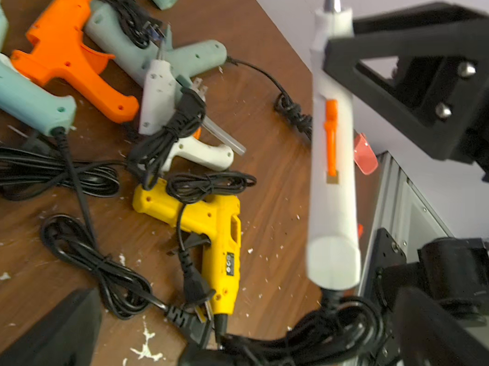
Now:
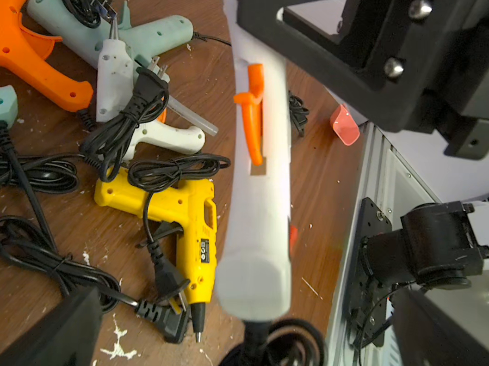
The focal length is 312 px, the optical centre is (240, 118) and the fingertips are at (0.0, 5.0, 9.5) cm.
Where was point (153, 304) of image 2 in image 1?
[181, 310]
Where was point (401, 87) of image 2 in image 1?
[448, 125]
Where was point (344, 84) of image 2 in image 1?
[401, 119]
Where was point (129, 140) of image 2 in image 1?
[168, 153]
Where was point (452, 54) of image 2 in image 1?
out of view
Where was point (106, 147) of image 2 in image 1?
[148, 158]
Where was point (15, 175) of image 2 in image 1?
[68, 177]
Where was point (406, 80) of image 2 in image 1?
[453, 120]
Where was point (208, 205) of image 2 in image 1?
[234, 221]
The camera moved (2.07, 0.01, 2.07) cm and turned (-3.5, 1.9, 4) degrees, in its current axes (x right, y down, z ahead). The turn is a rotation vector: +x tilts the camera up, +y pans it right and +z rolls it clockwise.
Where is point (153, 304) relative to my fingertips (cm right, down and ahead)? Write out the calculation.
In image 1: (181, 310)
Lens distortion: small
With the camera's turn undone = (181, 310) rotated by (3.5, -1.9, -4) degrees = (185, 290)
Disparity in x = 185 - 153 = 32 px
Pixels from centre = 185 - 240 = -55 px
Depth = (focal length * move right - pixels from centre * move ahead) / disparity = (312 * 2.07 - (-55) * 2.07) / 32 = (645.84 - (-113.85)) / 32 = 759.69 / 32 = 23.7 cm
Right of the camera ≈ -6.7 cm
Down from the camera ≈ 13.2 cm
From the fingertips = (right, down, depth) - fingertips = (-6.7, 13.2, 23.7) - (0.0, 5.0, 9.5) = (-6.7, 8.2, 14.2) cm
Between the fingers? no
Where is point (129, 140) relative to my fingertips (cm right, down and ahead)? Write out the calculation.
In image 1: (168, 153)
Lens distortion: small
With the camera's turn undone = (168, 153) rotated by (3.5, -1.9, -4) degrees = (159, 139)
Disparity in x = 159 - 129 = 30 px
Pixels from centre = 159 - 240 = -81 px
Depth = (focal length * move right - pixels from centre * move ahead) / disparity = (312 * 2.07 - (-81) * 2.07) / 30 = (645.84 - (-167.67)) / 30 = 813.51 / 30 = 27.1 cm
Right of the camera = (x - centre x) * depth / focal length = (129 - 240) * 27.1 / 312 = -9.6 cm
Down from the camera = (y - centre y) * depth / focal length = (140 - 118) * 27.1 / 312 = 1.9 cm
From the fingertips = (right, down, depth) - fingertips = (-9.6, 1.9, 27.1) - (0.0, 5.0, 9.5) = (-9.6, -3.1, 17.6) cm
Between the fingers? no
